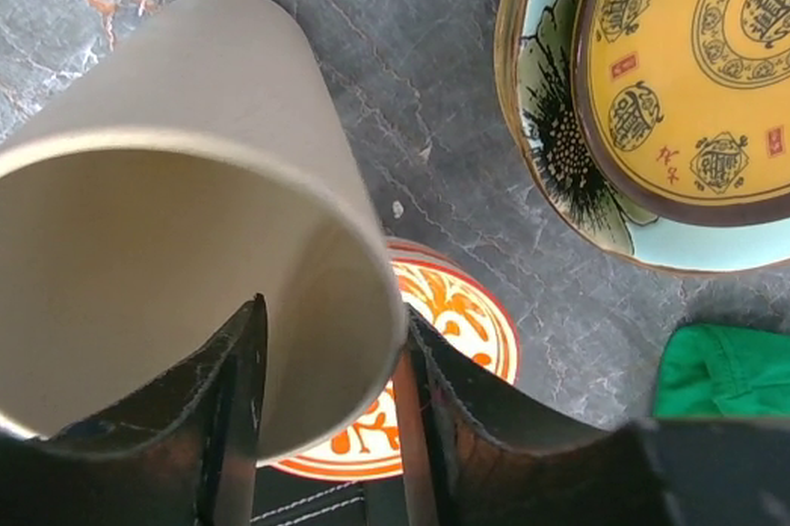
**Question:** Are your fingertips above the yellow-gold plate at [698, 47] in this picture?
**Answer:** no

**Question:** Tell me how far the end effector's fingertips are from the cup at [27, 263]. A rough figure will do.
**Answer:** 7 cm

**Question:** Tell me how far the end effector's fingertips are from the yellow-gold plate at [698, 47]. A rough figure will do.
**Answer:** 15 cm

